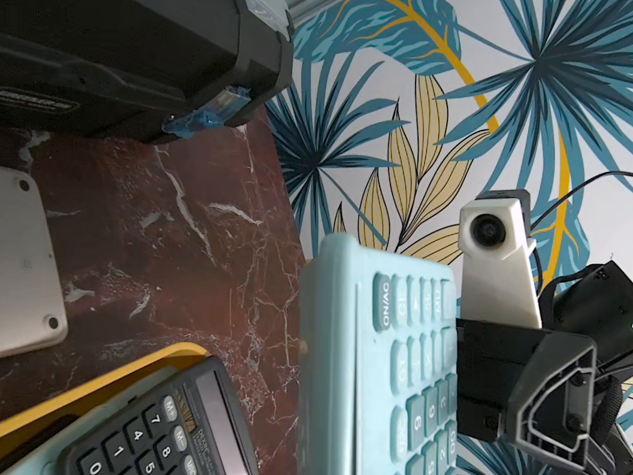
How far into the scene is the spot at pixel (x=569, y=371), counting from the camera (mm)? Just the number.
197
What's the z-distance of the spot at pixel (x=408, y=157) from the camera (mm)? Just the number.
742
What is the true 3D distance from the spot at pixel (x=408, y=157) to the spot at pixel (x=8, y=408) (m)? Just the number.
0.653
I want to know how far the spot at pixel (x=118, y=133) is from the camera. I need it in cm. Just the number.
38.4
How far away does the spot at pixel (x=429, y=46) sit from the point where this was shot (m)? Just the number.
0.729
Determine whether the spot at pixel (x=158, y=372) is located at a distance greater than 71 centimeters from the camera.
no
